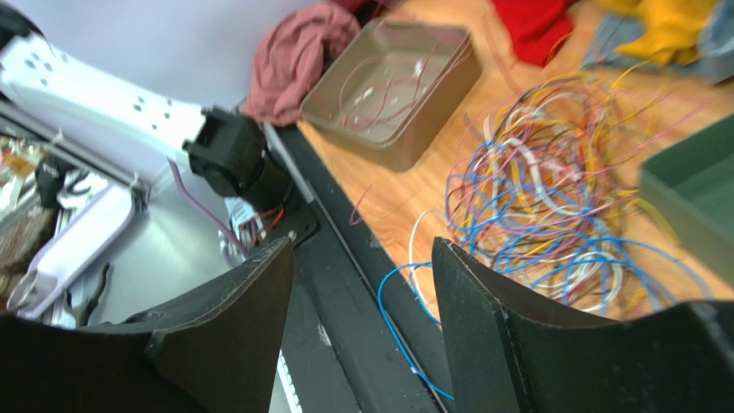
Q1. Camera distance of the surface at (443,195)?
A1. The camera is 40.6 centimeters from the surface at (443,195).

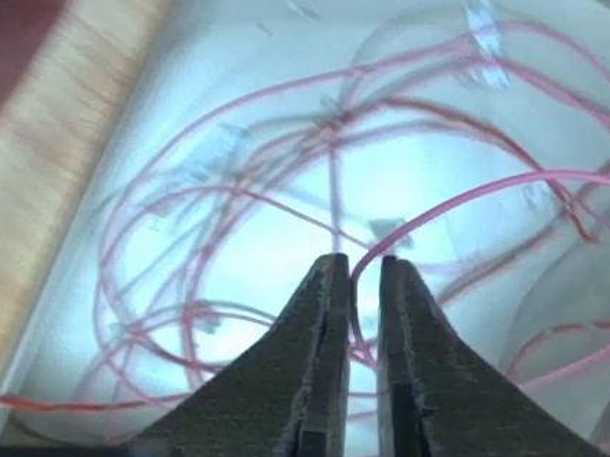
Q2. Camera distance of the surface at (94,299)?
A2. The camera is 26.9 centimeters from the surface at (94,299).

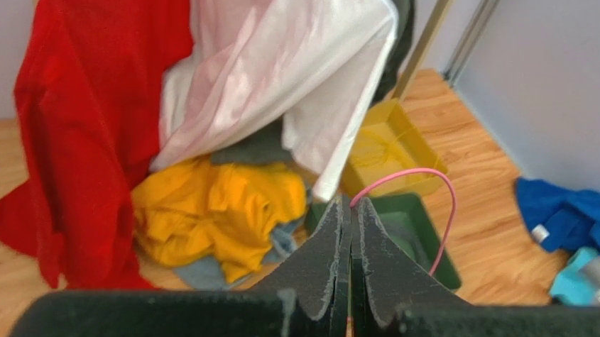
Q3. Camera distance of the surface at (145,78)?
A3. The camera is 59.9 centimeters from the surface at (145,78).

